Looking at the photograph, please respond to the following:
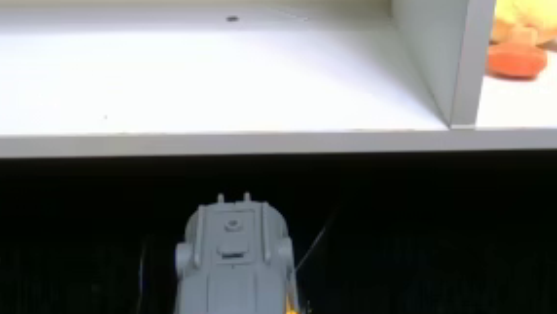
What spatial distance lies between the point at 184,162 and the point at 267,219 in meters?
0.19

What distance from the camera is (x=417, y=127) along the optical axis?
299mm

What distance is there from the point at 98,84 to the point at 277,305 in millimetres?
173

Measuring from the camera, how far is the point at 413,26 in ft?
1.23

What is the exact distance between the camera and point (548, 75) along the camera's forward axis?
0.35 metres

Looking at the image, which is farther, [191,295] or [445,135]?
[445,135]

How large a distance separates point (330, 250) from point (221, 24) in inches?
6.67

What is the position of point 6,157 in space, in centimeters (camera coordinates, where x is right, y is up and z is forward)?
(-12.8, 0.0, 30.2)

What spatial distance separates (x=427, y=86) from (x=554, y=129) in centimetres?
7.0

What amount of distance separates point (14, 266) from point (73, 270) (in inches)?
1.37

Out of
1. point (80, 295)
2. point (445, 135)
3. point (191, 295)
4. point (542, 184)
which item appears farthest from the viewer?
point (542, 184)

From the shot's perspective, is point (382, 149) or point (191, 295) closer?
point (191, 295)

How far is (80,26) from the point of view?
426 millimetres

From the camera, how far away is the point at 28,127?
30.2cm

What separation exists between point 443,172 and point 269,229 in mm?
215

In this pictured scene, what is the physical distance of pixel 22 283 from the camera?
1.136ft

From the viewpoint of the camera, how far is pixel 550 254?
36.2 centimetres

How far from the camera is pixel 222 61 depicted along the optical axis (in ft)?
1.21

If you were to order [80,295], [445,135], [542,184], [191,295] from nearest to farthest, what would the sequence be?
[191,295]
[445,135]
[80,295]
[542,184]

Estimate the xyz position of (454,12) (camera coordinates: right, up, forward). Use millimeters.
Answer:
(82, 67, 295)

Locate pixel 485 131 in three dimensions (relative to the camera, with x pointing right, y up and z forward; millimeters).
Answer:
(98, 12, 296)

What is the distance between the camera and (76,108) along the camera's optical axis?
31.9cm

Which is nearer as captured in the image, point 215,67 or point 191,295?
point 191,295
